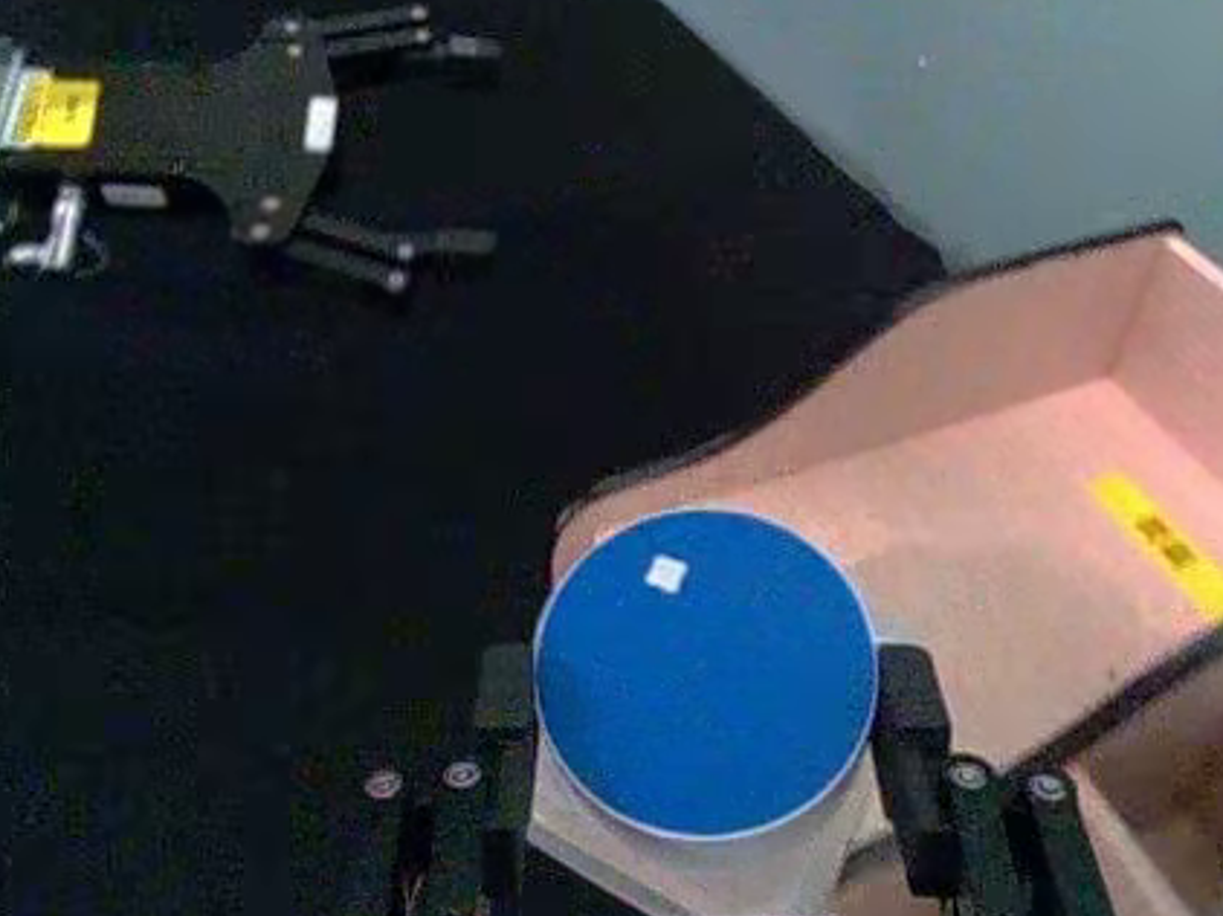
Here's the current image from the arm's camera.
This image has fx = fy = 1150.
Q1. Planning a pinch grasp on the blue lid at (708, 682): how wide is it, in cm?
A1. Approximately 4.6cm.

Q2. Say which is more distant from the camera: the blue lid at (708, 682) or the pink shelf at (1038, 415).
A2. The pink shelf.

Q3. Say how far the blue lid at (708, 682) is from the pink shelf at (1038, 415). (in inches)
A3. Approximately 8.5in.

